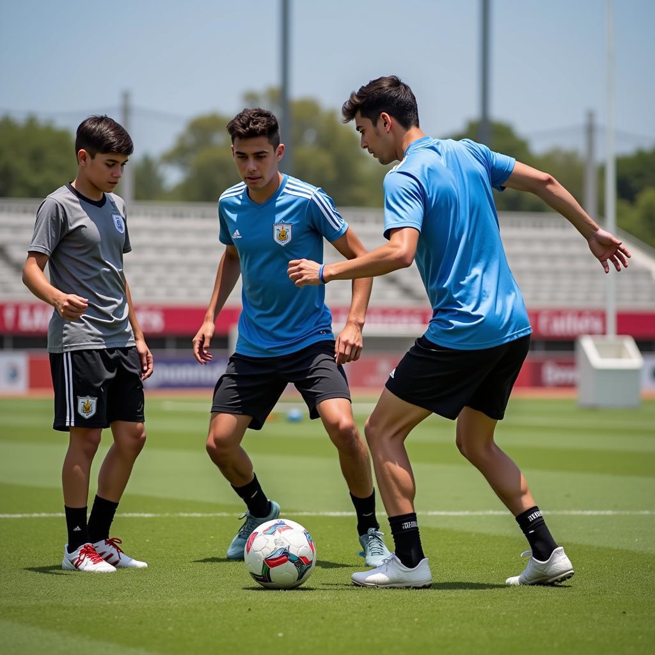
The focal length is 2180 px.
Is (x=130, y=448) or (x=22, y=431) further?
(x=22, y=431)

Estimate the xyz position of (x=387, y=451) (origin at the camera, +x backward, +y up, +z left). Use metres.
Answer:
(-9.35, -0.53, -0.26)

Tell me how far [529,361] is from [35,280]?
55880mm

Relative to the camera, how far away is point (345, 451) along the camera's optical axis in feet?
35.4

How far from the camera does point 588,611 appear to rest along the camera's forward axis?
26.9ft

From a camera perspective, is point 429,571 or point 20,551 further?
point 20,551

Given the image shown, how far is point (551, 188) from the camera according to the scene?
9578 millimetres

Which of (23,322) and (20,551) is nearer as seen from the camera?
(20,551)

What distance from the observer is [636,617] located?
314 inches

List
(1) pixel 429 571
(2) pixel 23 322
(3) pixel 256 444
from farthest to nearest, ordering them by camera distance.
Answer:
(2) pixel 23 322 → (3) pixel 256 444 → (1) pixel 429 571

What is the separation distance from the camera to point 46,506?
15836 mm

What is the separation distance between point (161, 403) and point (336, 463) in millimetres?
28092

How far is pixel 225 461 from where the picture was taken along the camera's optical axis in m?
11.2

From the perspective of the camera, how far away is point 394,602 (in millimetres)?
8633

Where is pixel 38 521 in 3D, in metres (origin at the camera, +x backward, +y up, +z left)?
(-14.17, -1.26, 1.88)

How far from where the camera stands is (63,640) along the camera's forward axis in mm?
7285

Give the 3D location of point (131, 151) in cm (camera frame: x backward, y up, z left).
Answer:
(-1106, 89, 99)

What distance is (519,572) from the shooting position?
10.4 m

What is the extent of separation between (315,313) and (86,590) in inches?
96.4

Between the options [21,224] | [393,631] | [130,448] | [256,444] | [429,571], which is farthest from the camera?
[21,224]

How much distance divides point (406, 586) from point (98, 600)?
4.46 feet

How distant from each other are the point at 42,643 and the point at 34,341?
5616 cm

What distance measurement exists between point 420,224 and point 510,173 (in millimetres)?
917
